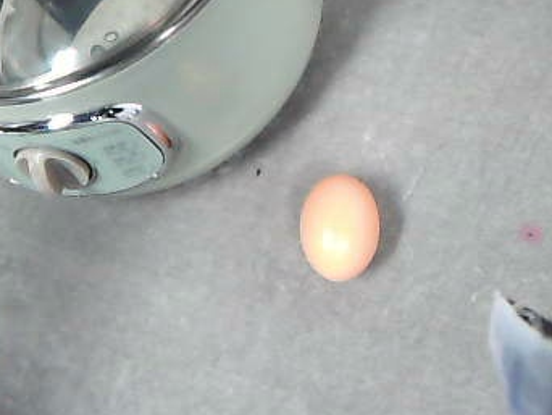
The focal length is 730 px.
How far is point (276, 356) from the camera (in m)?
0.397
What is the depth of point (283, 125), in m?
0.456
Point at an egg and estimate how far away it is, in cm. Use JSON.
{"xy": [339, 225], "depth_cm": 37.7}
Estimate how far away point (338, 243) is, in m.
0.375
